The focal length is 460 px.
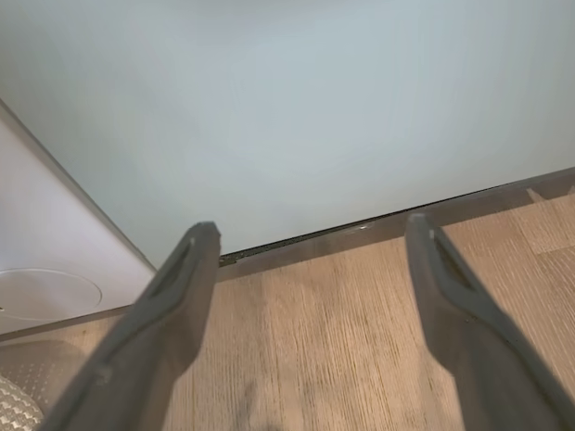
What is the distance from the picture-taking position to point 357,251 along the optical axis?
0.52m

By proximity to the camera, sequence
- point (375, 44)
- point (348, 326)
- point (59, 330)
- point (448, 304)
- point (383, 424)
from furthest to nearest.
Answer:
1. point (59, 330)
2. point (348, 326)
3. point (383, 424)
4. point (375, 44)
5. point (448, 304)

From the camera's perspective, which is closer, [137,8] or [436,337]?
[436,337]

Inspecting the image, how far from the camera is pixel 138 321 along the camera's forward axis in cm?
8.2

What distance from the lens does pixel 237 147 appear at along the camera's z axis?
33.6 centimetres

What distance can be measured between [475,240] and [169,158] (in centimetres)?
34.4

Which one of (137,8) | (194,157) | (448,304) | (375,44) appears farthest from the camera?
(194,157)

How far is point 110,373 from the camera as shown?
73 mm

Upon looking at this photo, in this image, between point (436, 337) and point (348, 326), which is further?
point (348, 326)

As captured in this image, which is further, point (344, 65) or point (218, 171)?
point (218, 171)

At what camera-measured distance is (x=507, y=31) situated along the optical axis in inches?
11.17

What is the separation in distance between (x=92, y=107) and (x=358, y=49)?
171 mm

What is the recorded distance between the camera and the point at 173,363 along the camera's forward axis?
0.09 meters

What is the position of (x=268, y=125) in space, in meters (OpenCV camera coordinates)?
(-0.013, -0.063, 0.321)

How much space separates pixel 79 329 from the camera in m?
0.54

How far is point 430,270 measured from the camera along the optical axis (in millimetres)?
90

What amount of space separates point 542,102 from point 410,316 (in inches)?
9.44

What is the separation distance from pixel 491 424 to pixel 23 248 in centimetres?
41.2

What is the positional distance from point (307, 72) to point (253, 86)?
36mm

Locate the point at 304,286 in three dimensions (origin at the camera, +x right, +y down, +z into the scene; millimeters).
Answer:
(19, 78, 509)

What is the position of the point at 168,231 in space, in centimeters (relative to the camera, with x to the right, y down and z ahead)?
(-10.3, 1.3, 40.6)

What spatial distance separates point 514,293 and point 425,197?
141mm

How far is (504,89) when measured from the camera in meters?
0.33
